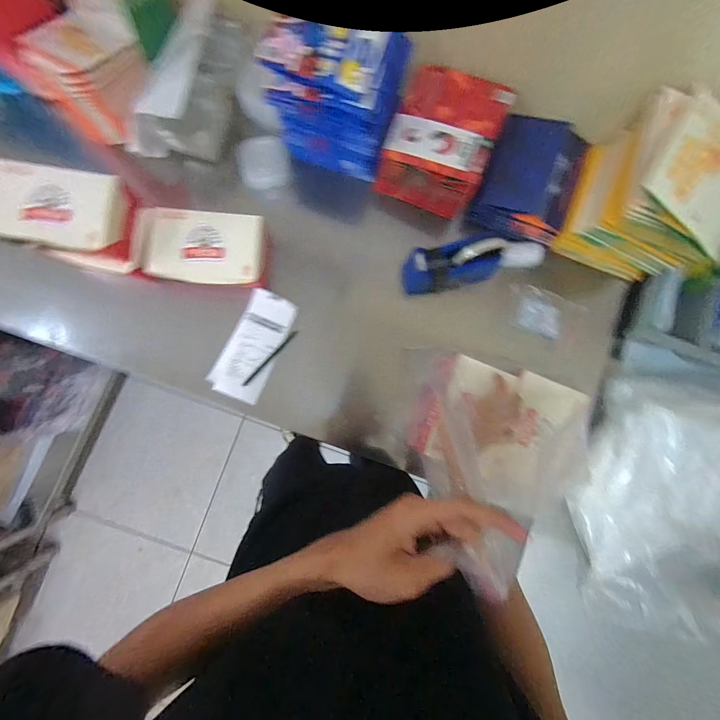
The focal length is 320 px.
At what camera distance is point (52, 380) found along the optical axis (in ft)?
3.354

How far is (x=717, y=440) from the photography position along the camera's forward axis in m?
0.579

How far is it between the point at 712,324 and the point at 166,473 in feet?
5.555

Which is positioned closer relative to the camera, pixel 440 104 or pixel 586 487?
pixel 440 104

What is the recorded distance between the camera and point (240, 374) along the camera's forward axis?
0.584 m

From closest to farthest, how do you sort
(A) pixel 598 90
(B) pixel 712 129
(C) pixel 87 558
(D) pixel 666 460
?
(B) pixel 712 129
(A) pixel 598 90
(D) pixel 666 460
(C) pixel 87 558

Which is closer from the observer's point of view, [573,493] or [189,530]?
[573,493]

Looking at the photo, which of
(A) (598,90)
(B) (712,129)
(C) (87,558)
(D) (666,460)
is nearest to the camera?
(B) (712,129)

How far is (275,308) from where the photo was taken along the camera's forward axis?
1.898 ft

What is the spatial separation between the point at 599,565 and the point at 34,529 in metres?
1.730

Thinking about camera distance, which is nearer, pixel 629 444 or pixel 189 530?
pixel 629 444

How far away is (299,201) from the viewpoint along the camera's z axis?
664mm

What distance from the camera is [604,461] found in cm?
58.7

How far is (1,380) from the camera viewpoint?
0.892 m

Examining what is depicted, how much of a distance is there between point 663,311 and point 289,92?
0.718m

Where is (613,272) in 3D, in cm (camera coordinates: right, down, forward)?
(48.4, -16.8, 61.3)

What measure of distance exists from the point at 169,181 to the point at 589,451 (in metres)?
0.950

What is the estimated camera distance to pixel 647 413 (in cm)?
58.2

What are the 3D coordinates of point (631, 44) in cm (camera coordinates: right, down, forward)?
(38.2, -44.4, 45.1)

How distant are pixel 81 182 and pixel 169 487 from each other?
121.0 cm

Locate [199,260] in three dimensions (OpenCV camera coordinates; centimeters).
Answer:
(-26.4, -16.3, 52.6)

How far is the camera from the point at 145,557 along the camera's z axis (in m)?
1.265

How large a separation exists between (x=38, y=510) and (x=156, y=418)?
0.473 metres
